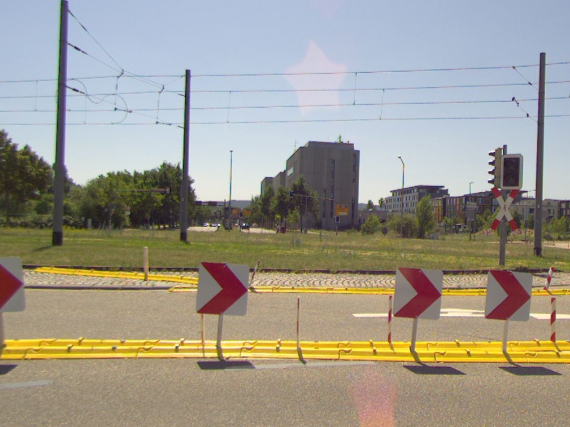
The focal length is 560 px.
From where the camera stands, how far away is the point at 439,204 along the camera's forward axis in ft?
253

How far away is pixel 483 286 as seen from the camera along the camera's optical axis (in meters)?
10.4

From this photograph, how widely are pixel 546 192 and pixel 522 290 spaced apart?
64.1 feet

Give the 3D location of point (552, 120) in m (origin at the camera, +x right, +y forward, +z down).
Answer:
(11.64, 22.92, -3.90)

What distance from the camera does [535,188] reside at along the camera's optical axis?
49.9 ft

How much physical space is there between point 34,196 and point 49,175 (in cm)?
310

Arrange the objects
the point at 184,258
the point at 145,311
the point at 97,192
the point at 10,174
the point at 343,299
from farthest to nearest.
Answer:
the point at 97,192
the point at 10,174
the point at 184,258
the point at 343,299
the point at 145,311

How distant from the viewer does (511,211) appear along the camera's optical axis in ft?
50.9

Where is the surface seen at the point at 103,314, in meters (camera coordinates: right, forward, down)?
(-2.16, 7.10, 1.18)

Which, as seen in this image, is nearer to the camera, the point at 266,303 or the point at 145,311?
the point at 266,303

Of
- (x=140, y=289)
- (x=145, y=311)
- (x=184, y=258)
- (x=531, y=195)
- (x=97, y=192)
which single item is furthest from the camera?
(x=97, y=192)

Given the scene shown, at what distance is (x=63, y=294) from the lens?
5.78 meters

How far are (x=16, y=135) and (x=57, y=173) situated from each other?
217 inches

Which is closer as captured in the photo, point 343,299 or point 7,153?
point 343,299

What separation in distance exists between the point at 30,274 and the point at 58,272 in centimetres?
25

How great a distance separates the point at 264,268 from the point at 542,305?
3.00m

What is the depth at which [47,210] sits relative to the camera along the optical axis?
79394 mm

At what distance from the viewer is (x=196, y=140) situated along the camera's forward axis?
30287 mm

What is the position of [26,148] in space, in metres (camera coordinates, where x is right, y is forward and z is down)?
(-27.41, 65.04, -6.68)

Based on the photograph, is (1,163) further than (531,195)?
Yes

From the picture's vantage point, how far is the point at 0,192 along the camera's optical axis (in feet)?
213

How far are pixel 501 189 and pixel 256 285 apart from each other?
11.9 metres

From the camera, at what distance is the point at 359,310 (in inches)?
309
